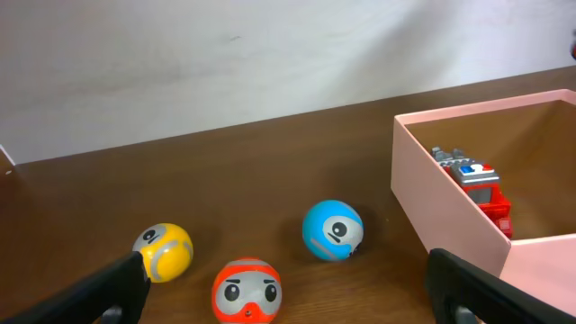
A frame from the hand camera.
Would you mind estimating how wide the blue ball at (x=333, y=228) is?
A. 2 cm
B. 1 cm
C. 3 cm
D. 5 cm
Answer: D
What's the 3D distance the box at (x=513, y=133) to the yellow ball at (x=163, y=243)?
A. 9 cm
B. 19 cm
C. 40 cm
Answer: C
